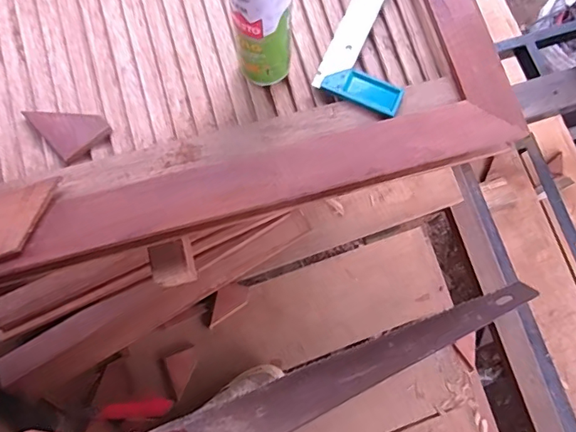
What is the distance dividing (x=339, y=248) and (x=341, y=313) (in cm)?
14.9

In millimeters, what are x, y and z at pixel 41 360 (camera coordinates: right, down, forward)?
(-461, 271, 962)

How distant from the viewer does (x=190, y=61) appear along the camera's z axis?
0.650 metres

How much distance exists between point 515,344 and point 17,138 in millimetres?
1047

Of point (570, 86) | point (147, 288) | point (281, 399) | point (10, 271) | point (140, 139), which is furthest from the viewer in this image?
point (570, 86)

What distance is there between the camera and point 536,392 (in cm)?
109.7

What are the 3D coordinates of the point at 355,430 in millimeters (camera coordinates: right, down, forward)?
(139, 439, 1006)

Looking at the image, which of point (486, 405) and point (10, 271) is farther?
point (486, 405)

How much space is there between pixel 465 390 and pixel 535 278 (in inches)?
15.65

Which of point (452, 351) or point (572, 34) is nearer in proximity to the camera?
point (452, 351)

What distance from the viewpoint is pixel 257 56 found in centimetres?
57.2

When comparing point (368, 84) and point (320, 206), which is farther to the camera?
point (320, 206)

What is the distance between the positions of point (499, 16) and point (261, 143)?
1.333 m

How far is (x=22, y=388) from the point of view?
94.0 centimetres

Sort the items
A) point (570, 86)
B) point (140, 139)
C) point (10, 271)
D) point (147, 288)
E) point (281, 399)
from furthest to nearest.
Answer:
point (570, 86) → point (147, 288) → point (140, 139) → point (10, 271) → point (281, 399)

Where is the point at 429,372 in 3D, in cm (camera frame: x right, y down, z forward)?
(30.1, 33.1, 103.1)

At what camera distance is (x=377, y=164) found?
58.9cm

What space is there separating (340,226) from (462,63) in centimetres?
54.4

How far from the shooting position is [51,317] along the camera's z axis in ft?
3.308

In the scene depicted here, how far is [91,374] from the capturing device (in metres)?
1.000

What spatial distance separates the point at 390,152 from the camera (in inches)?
23.40

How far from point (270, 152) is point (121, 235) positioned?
194 millimetres

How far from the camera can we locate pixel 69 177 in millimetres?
590
